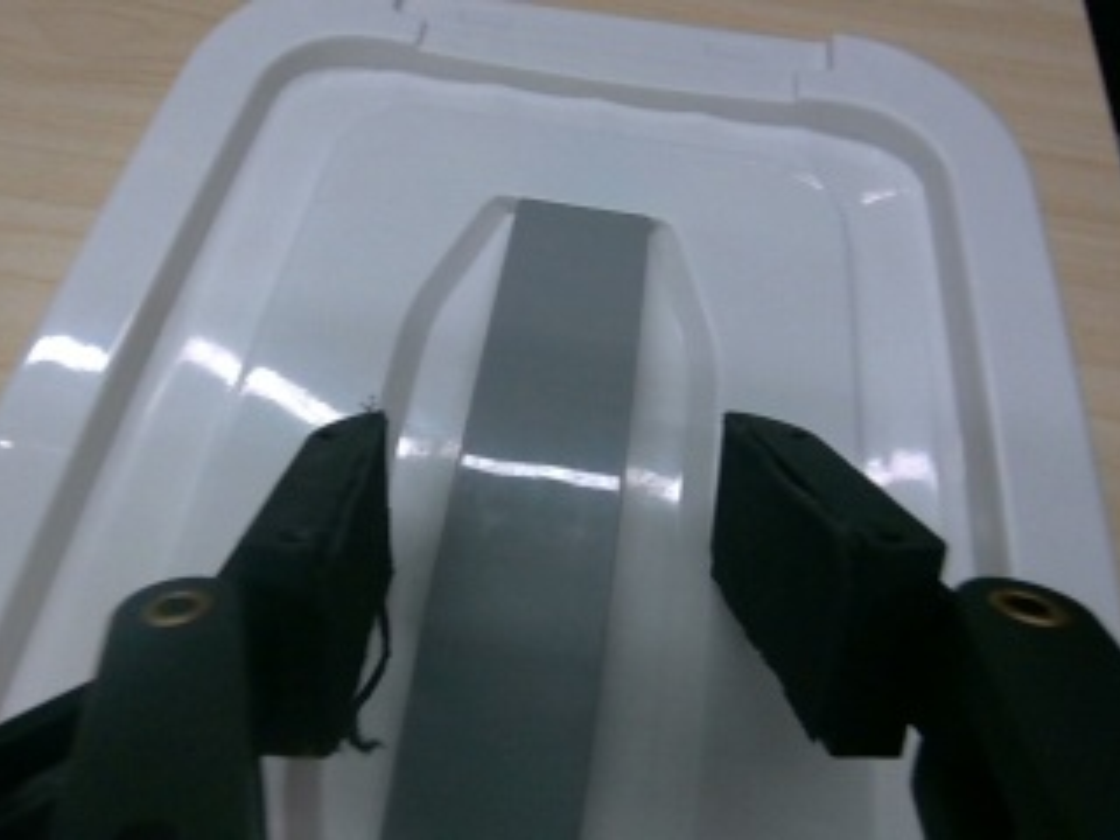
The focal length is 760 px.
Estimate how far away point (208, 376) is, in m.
0.128
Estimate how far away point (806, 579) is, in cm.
7.4
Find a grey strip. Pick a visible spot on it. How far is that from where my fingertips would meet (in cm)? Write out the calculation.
Where the fingertips would meet: at (549, 463), depth ≈ 11.2 cm
Grey strip: at (509, 673), depth ≈ 10.5 cm
Ahead = object depth - fingertip depth = 10.5 - 11.2 = -0.7 cm
Right of the fingertips ≈ -0.6 cm
Down from the fingertips ≈ 2.9 cm
Distance = √(ahead² + right² + down²) = √((-0.7)² + (-0.6)² + 2.9²) = 3.0 cm
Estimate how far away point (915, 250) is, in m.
0.141
